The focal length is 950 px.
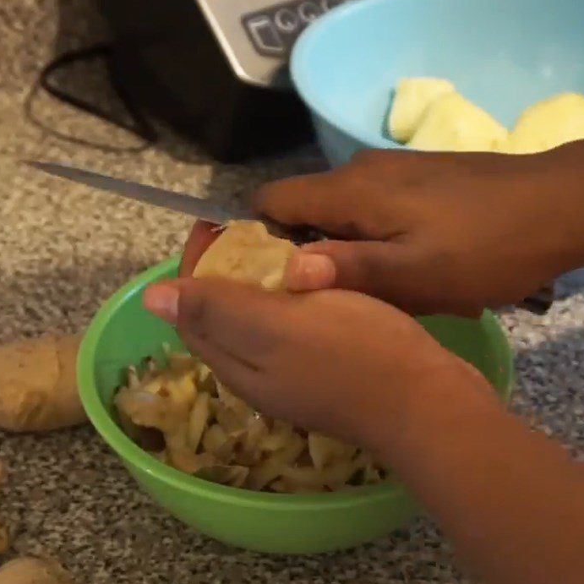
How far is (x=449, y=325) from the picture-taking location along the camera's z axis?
56 cm

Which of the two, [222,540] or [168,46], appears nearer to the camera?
[222,540]

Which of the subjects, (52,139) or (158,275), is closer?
(158,275)

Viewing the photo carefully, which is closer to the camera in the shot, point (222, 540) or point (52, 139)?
point (222, 540)

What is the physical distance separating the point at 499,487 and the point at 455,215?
0.16m

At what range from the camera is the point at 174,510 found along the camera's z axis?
48 cm

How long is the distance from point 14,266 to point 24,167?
0.46 feet

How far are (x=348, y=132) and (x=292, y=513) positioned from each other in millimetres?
281

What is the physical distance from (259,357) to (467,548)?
0.12 m

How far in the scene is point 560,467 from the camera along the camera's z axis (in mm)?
348

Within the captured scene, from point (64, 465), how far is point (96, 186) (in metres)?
0.17

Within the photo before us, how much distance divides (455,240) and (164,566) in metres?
0.23

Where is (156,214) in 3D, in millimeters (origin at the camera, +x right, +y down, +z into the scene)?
(-110, -63, 776)

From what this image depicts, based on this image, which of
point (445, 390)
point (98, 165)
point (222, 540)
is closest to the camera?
point (445, 390)

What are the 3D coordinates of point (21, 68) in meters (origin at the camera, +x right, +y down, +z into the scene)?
(-0.25, -0.21, 0.89)

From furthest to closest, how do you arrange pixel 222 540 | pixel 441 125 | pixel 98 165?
pixel 98 165 > pixel 441 125 > pixel 222 540

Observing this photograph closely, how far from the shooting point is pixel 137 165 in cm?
82

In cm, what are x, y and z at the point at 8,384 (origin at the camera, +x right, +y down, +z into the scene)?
(-17, 5, 56)

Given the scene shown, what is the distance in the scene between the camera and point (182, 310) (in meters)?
0.42

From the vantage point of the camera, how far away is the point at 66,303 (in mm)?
683

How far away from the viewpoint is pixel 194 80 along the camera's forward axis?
776mm

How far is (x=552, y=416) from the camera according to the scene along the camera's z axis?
596 millimetres

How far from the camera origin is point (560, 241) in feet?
1.55
